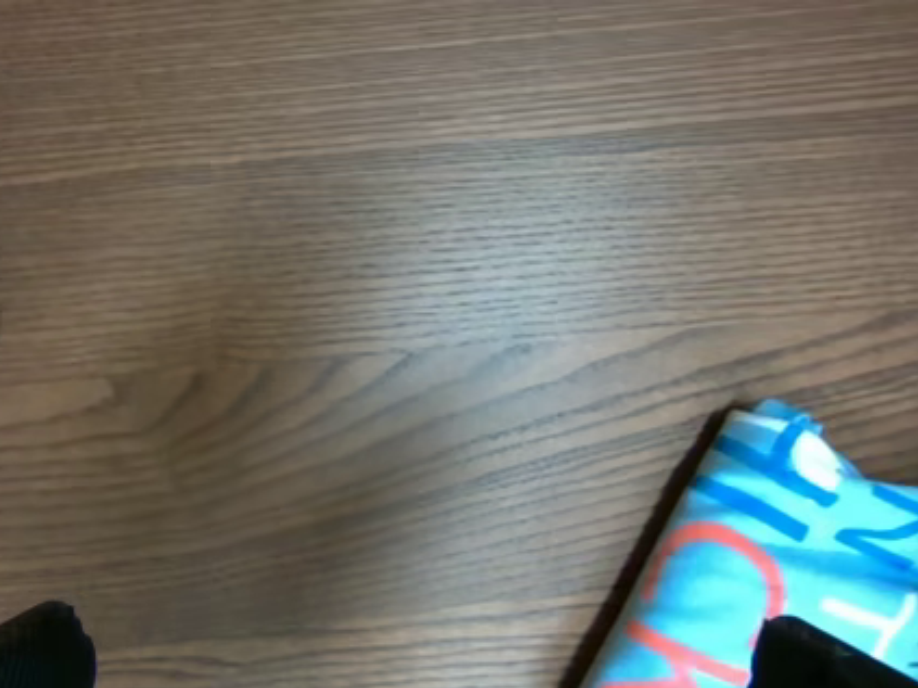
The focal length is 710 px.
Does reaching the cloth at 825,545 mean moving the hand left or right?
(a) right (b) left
a
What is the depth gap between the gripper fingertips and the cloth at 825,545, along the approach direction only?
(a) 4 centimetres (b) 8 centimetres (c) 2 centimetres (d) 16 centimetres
d
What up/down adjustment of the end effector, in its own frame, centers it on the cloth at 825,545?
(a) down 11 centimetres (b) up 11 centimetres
a
